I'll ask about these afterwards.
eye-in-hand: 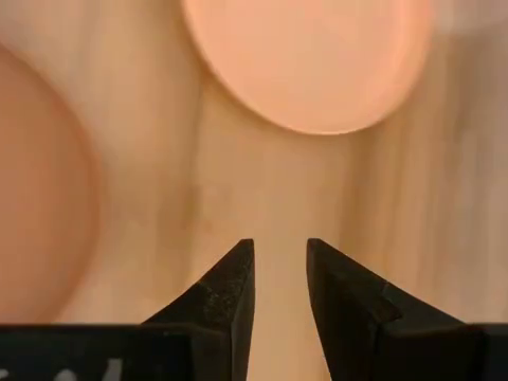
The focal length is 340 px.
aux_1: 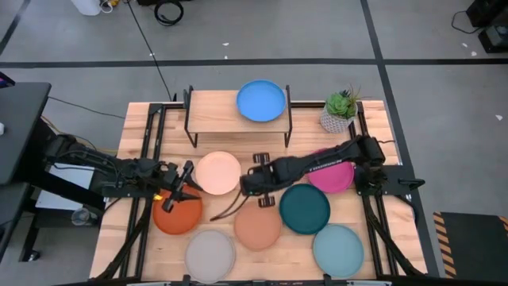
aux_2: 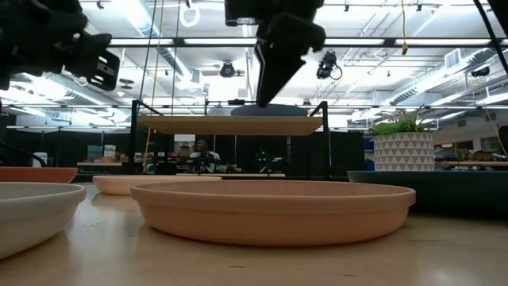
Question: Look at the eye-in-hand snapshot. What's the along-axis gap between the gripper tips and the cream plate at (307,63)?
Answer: Roughly 161 millimeters.

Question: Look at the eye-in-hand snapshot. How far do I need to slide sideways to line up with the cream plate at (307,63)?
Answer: 27 millimeters to the right.

